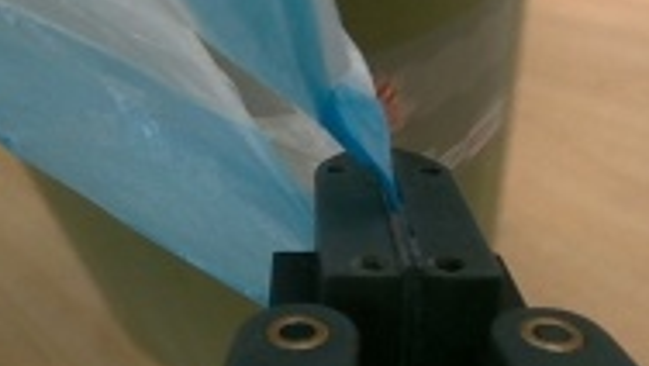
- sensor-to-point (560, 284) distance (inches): 10.9
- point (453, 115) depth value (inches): 8.0
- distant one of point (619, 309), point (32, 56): point (619, 309)
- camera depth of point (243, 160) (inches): 4.8
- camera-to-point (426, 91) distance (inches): 7.5
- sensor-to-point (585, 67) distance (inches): 15.3
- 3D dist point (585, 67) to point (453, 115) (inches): 8.5
